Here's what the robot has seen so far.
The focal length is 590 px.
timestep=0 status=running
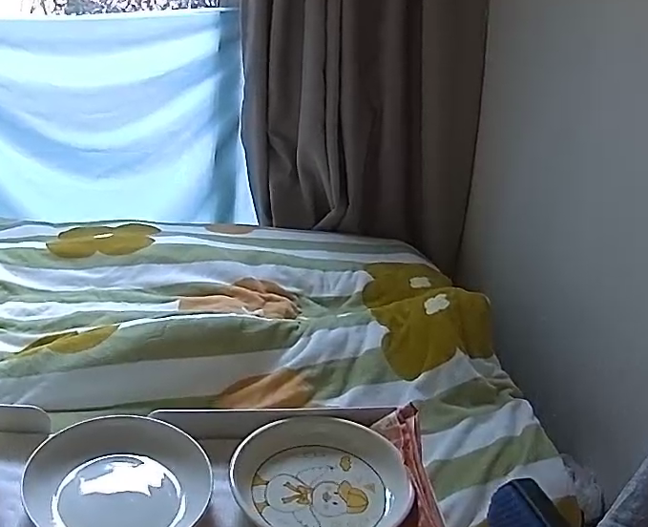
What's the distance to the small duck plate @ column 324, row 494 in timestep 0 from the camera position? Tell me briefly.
Maybe 53.3 centimeters.
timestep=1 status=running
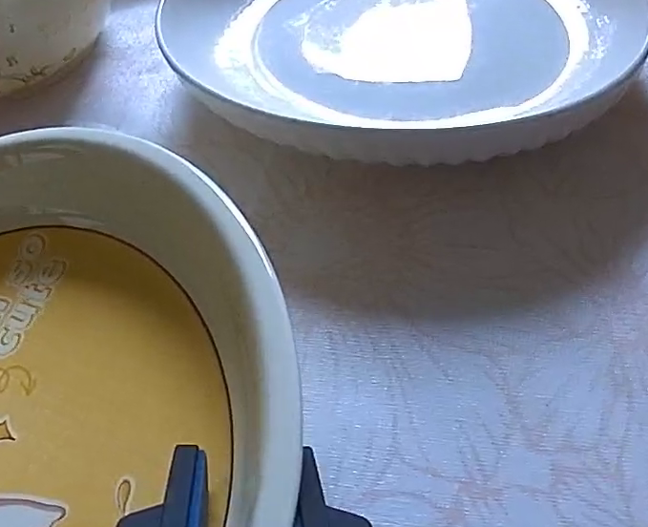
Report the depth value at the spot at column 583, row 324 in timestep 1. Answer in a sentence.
I'd say 14.7 centimeters.
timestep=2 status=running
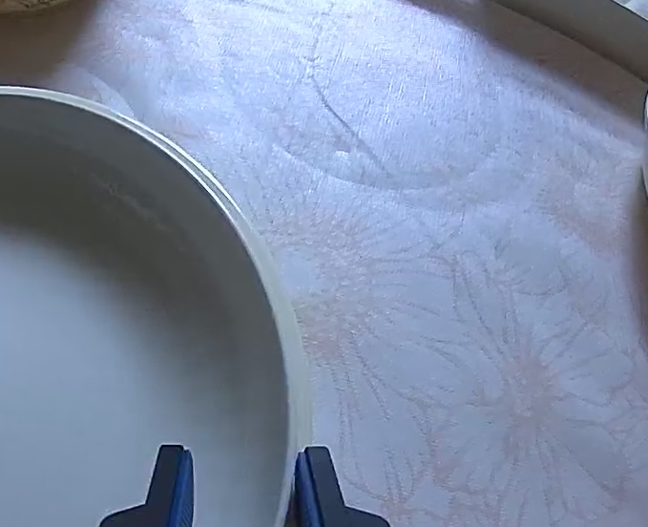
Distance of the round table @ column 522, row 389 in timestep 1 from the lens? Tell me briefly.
Close to 13.9 centimeters.
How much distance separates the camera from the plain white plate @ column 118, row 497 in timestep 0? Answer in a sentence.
I'd say 49.1 centimeters.
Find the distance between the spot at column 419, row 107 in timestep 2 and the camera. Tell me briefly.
Maybe 23.2 centimeters.
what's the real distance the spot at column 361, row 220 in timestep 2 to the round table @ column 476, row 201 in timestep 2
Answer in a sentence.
I get 4.8 centimeters.
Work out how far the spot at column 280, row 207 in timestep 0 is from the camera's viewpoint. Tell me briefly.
About 166.4 centimeters.
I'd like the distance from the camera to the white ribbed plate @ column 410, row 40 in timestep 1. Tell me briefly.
21.6 centimeters, roughly.
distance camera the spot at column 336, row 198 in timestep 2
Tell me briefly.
Roughly 20.2 centimeters.
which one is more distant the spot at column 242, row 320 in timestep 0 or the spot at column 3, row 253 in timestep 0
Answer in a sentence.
My answer is the spot at column 3, row 253 in timestep 0.
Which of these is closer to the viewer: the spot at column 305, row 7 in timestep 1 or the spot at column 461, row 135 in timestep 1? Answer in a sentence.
The closer one is the spot at column 461, row 135 in timestep 1.
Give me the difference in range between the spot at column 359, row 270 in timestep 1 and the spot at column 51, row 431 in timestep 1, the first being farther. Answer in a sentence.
That's about 2.7 centimeters.
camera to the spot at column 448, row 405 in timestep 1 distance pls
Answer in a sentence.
I'd say 14.0 centimeters.
